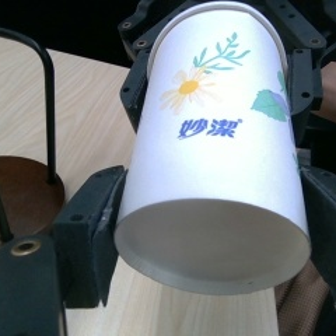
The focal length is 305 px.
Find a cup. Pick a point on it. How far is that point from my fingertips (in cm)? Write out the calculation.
Where the fingertips would meet: pixel (206, 188), depth ≈ 11.4 cm
Cup: pixel (213, 174), depth ≈ 7.3 cm
Ahead = object depth - fingertip depth = 7.3 - 11.4 = -4.1 cm
Right of the fingertips ≈ -0.2 cm
Down from the fingertips ≈ -0.6 cm
Total distance = √(ahead² + right² + down²) = √((-4.1)² + (-0.2)² + (-0.6)²) = 4.1 cm
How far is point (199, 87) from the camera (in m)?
0.095
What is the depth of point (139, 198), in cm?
7.8
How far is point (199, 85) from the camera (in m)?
0.095
